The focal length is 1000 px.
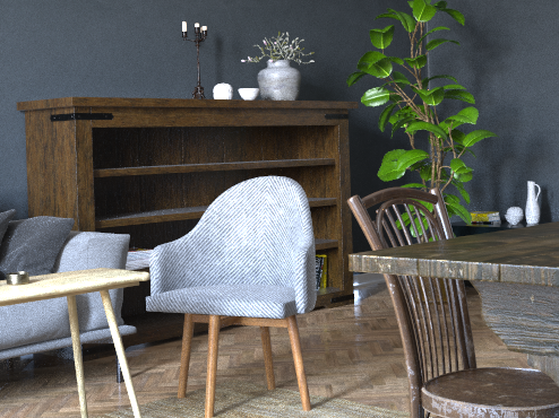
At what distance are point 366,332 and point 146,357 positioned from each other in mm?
1075

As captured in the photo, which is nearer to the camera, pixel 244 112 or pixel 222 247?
pixel 222 247

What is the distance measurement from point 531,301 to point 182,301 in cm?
198

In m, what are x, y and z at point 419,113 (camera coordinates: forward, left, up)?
(5.77, -0.81, 0.56)

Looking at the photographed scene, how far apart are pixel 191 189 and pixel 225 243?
1647mm

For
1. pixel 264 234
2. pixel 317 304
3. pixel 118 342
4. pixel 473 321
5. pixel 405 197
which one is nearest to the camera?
pixel 405 197

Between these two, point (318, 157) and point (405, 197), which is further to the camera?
point (318, 157)

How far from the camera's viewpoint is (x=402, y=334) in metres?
2.15

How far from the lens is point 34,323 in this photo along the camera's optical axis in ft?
12.3

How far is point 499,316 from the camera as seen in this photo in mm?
1779

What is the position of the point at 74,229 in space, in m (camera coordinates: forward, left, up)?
(4.53, 0.91, -0.09)

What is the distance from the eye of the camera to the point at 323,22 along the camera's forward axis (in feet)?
20.4

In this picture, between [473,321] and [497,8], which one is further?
[497,8]

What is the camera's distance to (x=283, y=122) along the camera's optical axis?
17.7 ft

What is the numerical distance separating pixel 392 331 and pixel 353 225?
162cm

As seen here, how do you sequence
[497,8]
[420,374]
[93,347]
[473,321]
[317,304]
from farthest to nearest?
[497,8], [317,304], [473,321], [93,347], [420,374]

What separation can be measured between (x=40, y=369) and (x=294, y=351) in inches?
55.4

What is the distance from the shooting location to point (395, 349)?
4.49 m

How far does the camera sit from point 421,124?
5.58m

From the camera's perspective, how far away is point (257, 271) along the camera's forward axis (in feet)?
12.5

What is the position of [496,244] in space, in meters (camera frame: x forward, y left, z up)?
(1.86, -0.40, -0.07)

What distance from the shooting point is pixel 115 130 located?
16.7 ft

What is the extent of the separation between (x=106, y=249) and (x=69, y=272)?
82 cm
